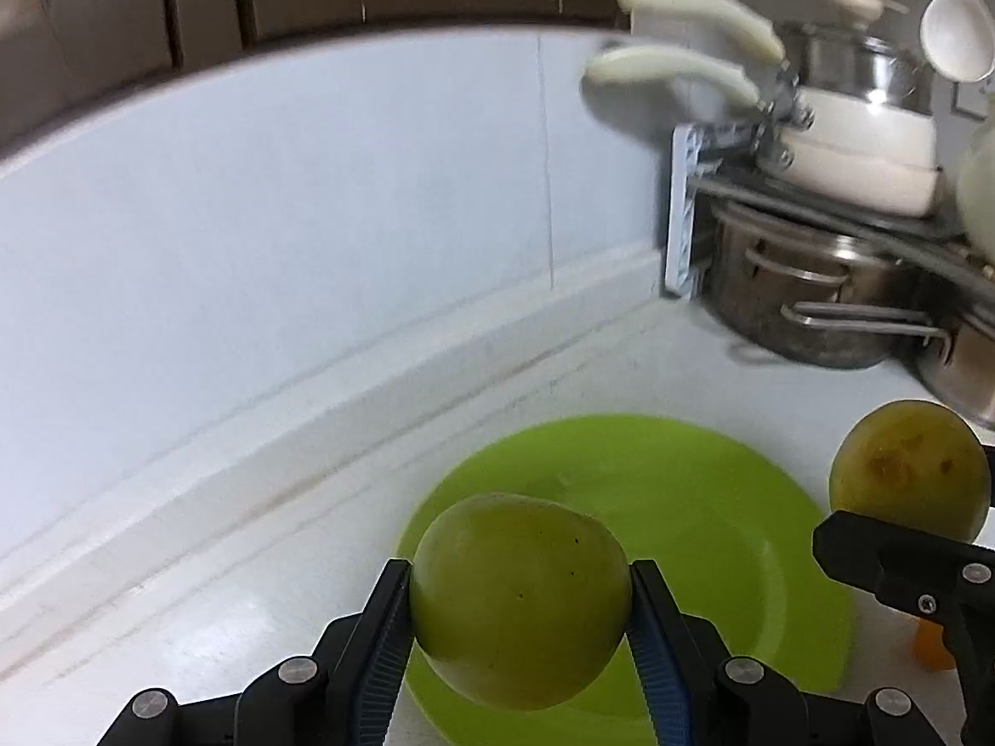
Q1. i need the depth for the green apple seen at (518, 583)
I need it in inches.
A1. 3.6

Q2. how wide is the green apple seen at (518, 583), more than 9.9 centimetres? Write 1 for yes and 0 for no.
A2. 0

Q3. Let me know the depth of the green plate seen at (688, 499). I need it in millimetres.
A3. 274

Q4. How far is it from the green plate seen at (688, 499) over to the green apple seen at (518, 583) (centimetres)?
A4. 20.4

